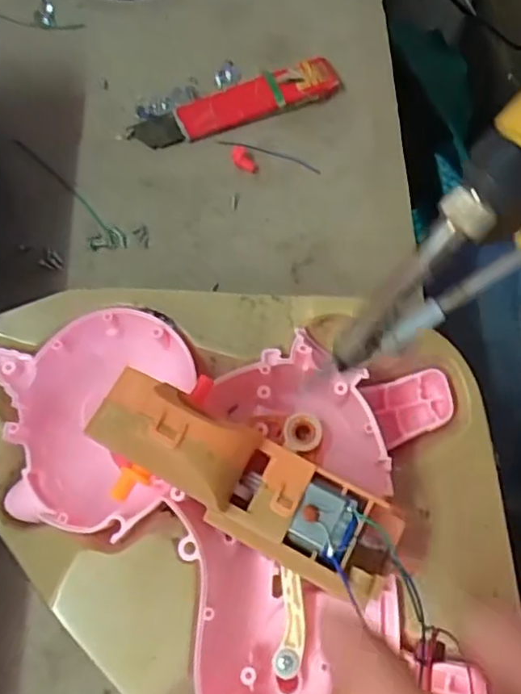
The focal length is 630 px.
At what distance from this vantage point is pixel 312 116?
307mm

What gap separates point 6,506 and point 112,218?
131 mm

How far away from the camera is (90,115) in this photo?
310 mm

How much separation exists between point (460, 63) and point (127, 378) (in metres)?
0.702

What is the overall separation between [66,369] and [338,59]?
0.695 feet

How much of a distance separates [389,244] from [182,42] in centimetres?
15.8

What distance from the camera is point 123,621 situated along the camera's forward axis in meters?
0.198

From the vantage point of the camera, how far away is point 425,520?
0.217 metres

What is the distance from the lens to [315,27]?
0.323m

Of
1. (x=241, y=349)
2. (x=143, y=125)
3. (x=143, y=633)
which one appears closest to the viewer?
(x=143, y=633)

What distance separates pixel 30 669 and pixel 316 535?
0.443 feet

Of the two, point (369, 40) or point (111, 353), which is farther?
point (369, 40)

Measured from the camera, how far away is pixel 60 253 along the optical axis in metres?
0.290

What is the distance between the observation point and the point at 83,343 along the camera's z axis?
0.765ft

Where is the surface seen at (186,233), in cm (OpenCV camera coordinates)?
(-3.4, -5.3, 29.0)

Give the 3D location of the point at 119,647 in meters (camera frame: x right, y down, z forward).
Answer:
(-0.040, 0.086, 0.196)

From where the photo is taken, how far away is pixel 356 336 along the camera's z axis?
0.160m

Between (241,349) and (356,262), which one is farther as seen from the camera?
(356,262)

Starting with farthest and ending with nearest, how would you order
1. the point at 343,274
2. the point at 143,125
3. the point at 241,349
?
1. the point at 143,125
2. the point at 343,274
3. the point at 241,349

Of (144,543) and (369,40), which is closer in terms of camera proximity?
(144,543)

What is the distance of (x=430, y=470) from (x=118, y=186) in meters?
0.190

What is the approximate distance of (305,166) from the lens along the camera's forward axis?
29.7 centimetres

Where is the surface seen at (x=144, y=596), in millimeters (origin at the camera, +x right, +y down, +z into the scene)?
(-34, 74, 200)
